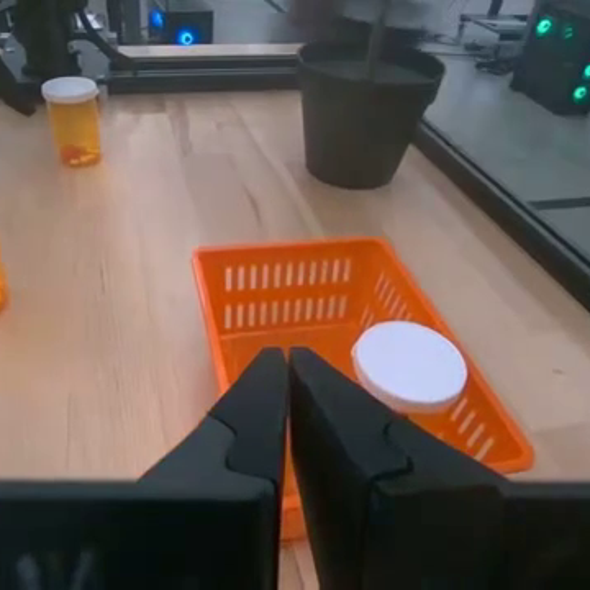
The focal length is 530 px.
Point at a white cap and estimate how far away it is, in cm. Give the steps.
Location: (410, 367)
Edges: (362, 333), (454, 398)
Apparent size = √((454 − 362)² + (398 − 333)²) = 113 px
Physical size ≈ 4.6 cm
Distance from the camera = focal length × physical size / apparent size = 530 × 4.6 / 113 = 21.6 cm
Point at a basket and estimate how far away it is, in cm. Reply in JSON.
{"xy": [297, 294], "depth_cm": 31.3}
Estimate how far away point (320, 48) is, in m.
0.460
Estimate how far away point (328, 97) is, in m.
0.419
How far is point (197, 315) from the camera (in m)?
0.331
